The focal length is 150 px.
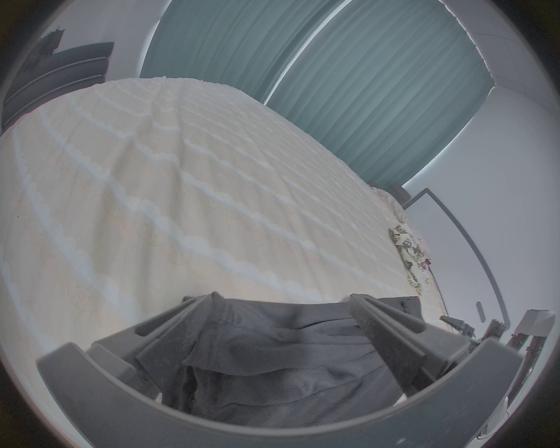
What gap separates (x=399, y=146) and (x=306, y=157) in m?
1.532

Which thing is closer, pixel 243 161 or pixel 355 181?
pixel 243 161

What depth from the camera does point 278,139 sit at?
1.649 feet

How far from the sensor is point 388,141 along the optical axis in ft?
4.169

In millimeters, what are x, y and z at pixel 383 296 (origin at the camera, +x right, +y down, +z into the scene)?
(230, 161, 272)

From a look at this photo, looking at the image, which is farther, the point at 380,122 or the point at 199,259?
the point at 380,122

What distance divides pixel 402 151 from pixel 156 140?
6.754 feet

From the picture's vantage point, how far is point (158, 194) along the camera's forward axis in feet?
0.441

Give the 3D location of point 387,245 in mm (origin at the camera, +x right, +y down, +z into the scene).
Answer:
(406, 80, 494)

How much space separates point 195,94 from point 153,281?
63.5 cm

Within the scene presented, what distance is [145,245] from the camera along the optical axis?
0.102 m

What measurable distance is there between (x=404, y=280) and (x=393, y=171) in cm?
165.7

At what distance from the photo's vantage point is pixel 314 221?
11.21 inches

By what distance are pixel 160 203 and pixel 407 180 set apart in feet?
7.588

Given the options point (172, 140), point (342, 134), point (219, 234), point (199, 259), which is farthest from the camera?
point (342, 134)

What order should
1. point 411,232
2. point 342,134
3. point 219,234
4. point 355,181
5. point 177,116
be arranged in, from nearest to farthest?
point 219,234
point 177,116
point 411,232
point 355,181
point 342,134

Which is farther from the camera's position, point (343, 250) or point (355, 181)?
point (355, 181)

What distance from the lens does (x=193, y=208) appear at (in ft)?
0.512

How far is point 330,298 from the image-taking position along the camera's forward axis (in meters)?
0.190

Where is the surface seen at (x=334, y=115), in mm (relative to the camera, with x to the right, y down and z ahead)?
(523, -1036, 1205)

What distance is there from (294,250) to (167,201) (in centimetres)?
16.7

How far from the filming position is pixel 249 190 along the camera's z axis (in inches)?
9.12

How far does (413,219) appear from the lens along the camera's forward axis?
1246mm
